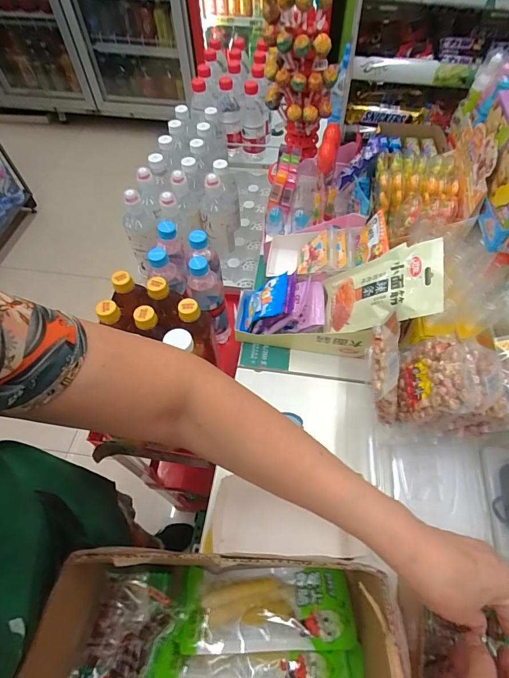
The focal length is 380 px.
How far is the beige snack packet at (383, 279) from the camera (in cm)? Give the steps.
Edges: (326, 300), (444, 274)
Real size ≈ 15.9 cm
Apparent size = √((444 − 326)² + (300 − 274)²) = 121 px
Distance from the camera = focal length × real size / apparent size = 380 × 15.9 / 121 = 49.9 cm
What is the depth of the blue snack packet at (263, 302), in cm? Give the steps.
Edges: (287, 274), (239, 329)
Real size ≈ 11.0 cm
Apparent size = √((287 − 239)² + (329 − 274)²) = 73 px
Distance from the camera = focal length × real size / apparent size = 380 × 11.0 / 73 = 57.3 cm
